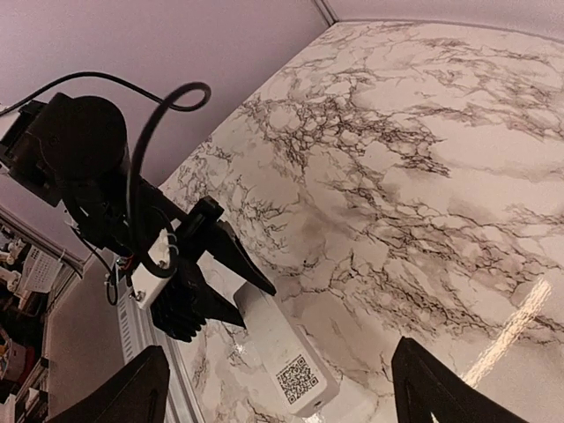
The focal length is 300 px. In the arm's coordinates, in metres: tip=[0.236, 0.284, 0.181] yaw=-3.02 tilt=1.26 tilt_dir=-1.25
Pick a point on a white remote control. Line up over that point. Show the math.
White remote control: at (304, 382)
Where the gripper would land: (396, 393)
Error right in the picture ≈ -0.035 m
Error up in the picture ≈ 0.006 m
Picture right, in the arm's axes = (cos(yaw), sin(yaw)) = (cos(-3.02), sin(-3.02)) = (-0.993, -0.121)
Picture up, in the arm's axes = (-sin(yaw), cos(yaw)) = (0.121, -0.993)
Move = error right × picture right + error up × picture up = -0.035 × (-0.993, -0.121) + 0.006 × (0.121, -0.993) = (0.035, -0.002) m
New position = tip + move = (0.236, 0.284) + (0.035, -0.002) = (0.271, 0.282) m
Length of the move = √(0.035² + (-0.002)²) = 0.035 m
Lined up to begin with (within 0.02 m)? 0.035 ≥ 0.02, so no
